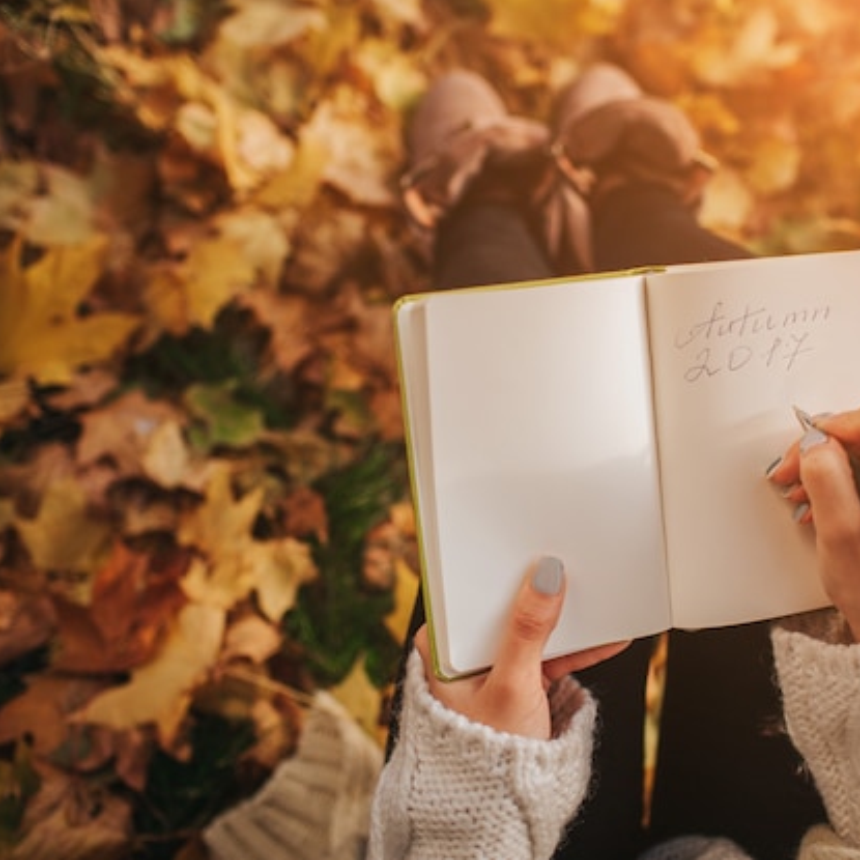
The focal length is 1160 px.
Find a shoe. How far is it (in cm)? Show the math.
Pixel: (616, 152)
Endpoints: (552, 231), (660, 100)
Size in the image = √((660 - 552)² + (231 - 100)²) = 170 px
Actual size ≈ 12.3 cm
Depth = focal length · actual size / size in the image = 1160 · 12.3 / 170 = 83.9 cm
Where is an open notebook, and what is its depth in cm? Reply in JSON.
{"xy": [628, 438], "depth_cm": 52.2}
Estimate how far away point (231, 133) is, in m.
0.82
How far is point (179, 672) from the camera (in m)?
0.73
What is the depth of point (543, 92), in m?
0.93
